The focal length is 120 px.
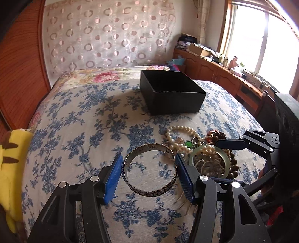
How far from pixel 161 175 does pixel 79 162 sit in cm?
12.7

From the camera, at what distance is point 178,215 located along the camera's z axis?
0.371ft

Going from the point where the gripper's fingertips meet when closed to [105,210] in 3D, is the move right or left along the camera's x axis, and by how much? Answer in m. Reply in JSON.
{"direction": "left", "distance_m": 0.055}

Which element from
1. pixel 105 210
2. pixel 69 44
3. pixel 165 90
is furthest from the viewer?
pixel 69 44

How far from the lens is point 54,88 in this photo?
0.77 meters

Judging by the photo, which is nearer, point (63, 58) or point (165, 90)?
point (165, 90)

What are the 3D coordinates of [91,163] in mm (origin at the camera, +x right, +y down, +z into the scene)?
(-88, 54, 153)

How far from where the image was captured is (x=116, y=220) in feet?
0.34

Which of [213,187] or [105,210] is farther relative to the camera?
[105,210]

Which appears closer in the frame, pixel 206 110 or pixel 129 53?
pixel 206 110

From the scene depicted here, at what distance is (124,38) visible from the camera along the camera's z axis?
1.49m

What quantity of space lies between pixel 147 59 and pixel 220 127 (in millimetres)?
2088

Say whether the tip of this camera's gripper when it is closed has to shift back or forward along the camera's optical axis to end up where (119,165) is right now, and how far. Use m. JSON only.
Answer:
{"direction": "back", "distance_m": 0.027}

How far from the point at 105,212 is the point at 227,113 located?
0.38 metres

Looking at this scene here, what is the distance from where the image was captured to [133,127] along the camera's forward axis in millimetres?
213

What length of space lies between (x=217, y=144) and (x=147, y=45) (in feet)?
7.01

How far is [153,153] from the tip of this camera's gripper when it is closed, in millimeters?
50

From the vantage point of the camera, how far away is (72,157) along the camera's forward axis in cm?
15.2

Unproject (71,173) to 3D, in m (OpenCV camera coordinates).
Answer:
(-0.118, 0.069, 0.134)

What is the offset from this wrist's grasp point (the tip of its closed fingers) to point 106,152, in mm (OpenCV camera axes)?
(-67, 5, 39)

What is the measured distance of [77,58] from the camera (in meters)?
1.41

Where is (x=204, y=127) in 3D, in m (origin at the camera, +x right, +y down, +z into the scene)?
(0.122, 0.001, 0.233)

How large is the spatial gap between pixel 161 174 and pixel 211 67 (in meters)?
1.68

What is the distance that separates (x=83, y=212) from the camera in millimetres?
41

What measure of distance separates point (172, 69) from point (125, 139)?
4.609 ft

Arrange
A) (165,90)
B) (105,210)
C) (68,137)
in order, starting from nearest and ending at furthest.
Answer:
1. (105,210)
2. (68,137)
3. (165,90)

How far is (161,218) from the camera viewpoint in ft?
0.36
